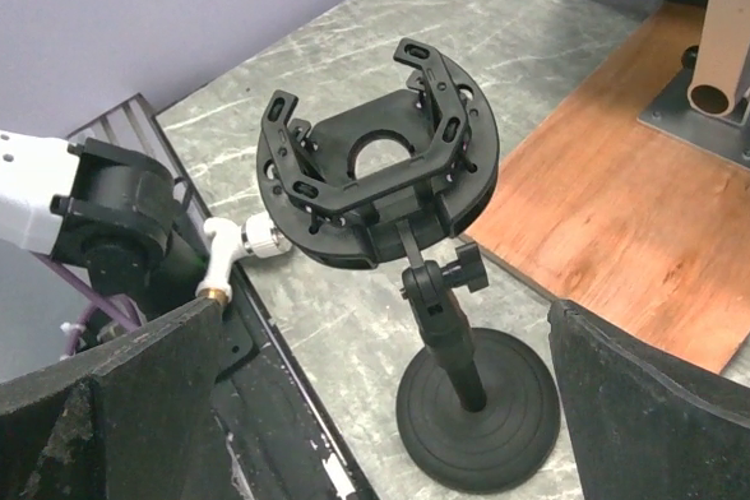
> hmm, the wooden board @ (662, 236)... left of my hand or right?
right
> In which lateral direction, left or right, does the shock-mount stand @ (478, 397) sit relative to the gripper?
right
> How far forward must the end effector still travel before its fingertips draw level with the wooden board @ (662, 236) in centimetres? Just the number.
18.1
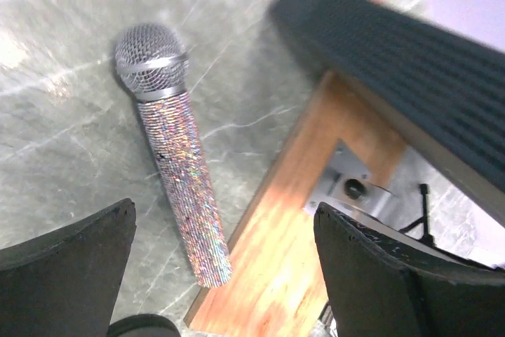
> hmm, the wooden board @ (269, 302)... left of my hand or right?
right
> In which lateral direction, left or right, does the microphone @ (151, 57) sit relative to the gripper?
left
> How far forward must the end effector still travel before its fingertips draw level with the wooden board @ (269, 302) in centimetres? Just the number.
3.0
